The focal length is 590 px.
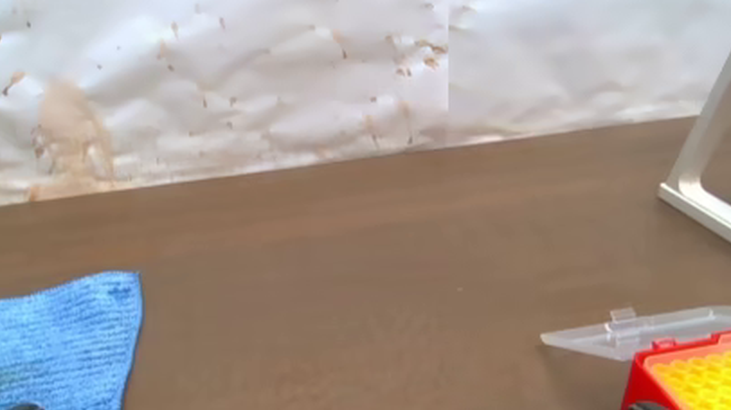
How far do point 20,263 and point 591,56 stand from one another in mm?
608

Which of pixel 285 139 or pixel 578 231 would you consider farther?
pixel 285 139

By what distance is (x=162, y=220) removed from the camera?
518 mm

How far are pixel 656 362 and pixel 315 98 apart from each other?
41.2cm

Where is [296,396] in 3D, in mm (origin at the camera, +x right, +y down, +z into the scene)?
(-40, 110, 331)

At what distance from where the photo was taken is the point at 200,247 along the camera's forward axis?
475 mm

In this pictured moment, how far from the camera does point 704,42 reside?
2.295 feet

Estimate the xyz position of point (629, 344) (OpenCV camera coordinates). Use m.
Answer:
(0.160, 0.085, 0.365)

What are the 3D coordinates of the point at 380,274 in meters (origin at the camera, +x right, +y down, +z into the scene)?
(0.011, 0.052, 0.438)

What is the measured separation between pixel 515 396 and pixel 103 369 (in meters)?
0.24

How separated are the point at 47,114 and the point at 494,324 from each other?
440mm

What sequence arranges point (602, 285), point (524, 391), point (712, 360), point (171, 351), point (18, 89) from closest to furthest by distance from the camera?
point (712, 360), point (524, 391), point (171, 351), point (602, 285), point (18, 89)

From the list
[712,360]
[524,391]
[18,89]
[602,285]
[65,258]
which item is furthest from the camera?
[18,89]

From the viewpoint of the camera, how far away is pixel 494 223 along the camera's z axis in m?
0.50

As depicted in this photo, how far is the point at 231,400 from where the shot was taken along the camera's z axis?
0.33 metres

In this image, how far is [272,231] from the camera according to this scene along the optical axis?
49.9cm

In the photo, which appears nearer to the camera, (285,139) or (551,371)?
(551,371)

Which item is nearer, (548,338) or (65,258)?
(548,338)

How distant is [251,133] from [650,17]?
455 mm

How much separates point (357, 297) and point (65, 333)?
7.87 inches

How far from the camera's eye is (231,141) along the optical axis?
593 mm

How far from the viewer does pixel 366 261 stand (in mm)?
454

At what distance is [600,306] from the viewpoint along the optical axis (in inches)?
15.89
